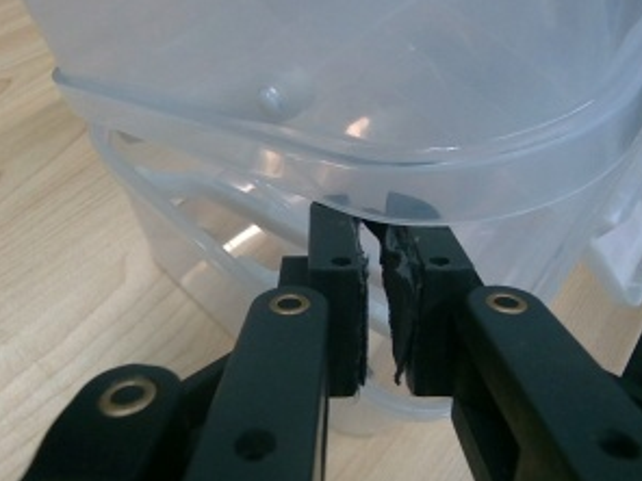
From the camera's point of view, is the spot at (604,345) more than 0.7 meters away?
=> No
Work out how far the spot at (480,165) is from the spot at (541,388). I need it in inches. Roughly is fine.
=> ~2 inches
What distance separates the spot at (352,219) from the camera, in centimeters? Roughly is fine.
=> The camera is 10 centimeters from the spot at (352,219).
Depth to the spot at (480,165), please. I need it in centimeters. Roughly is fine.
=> About 10 centimeters from the camera.
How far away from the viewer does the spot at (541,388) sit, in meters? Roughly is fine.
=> Around 0.06 meters.
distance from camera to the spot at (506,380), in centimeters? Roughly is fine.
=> The depth is 6 centimeters.
